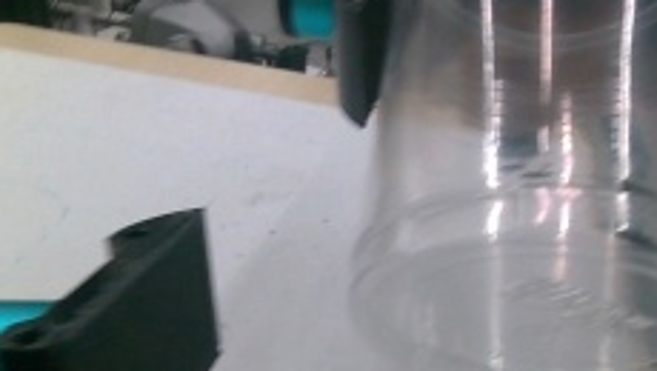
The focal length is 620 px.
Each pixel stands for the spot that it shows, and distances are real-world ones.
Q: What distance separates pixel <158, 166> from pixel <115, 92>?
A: 0.125 m.
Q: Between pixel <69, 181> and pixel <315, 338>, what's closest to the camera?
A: Pixel <315, 338>.
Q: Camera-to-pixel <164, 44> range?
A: 2.059 m.
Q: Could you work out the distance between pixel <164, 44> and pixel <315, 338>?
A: 1.908 m.
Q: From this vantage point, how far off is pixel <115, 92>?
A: 0.511 m.
